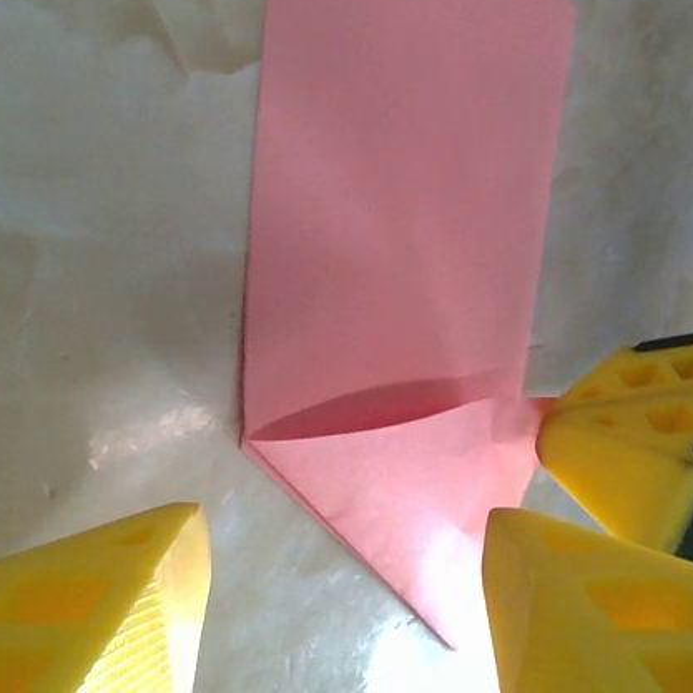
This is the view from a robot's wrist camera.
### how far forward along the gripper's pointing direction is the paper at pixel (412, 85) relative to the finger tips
Roughly 71 mm ahead of the tips.

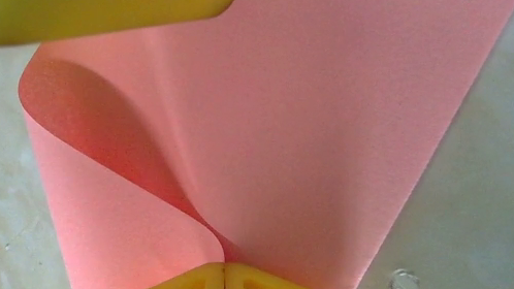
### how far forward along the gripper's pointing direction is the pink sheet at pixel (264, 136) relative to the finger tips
Roughly 10 mm ahead of the tips.

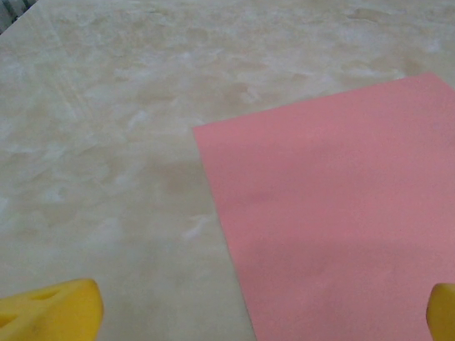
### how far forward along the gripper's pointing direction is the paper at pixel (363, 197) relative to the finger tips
Roughly 94 mm ahead of the tips.

